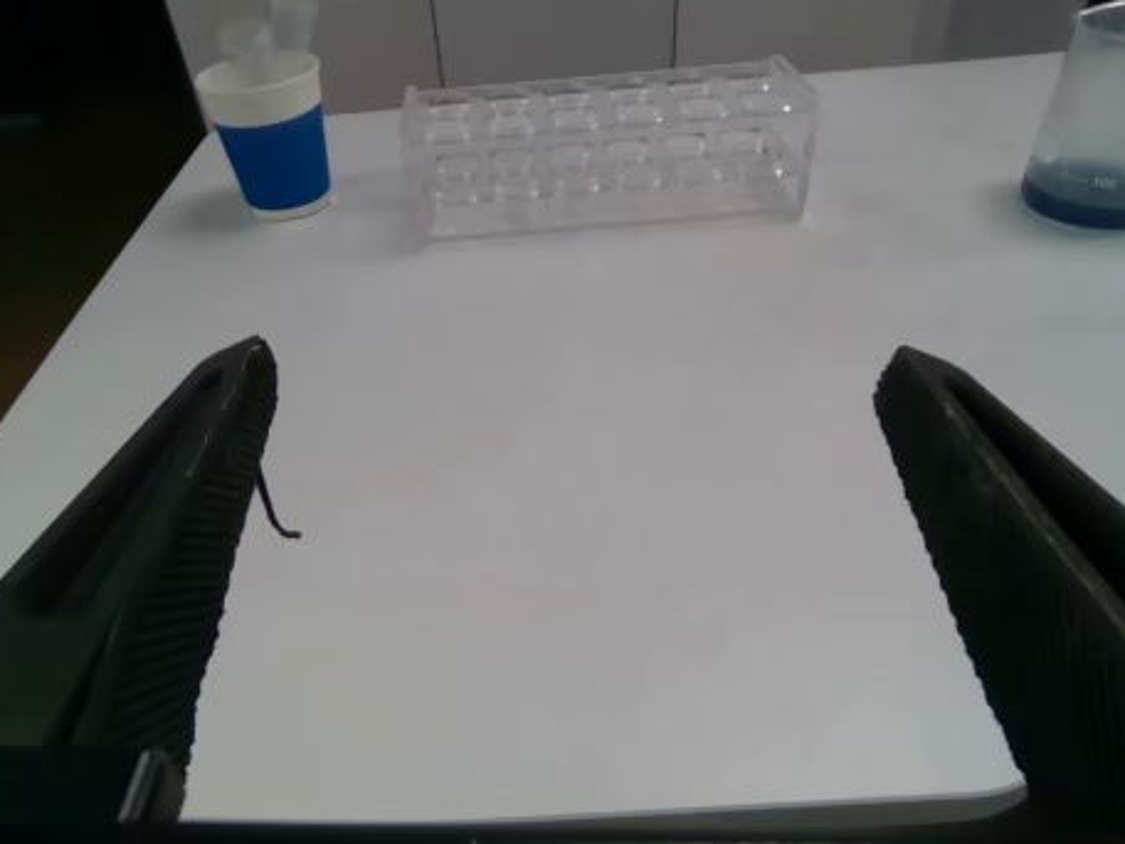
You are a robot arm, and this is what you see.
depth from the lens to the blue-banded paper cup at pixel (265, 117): 0.487 m
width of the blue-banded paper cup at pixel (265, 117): 0.061 m
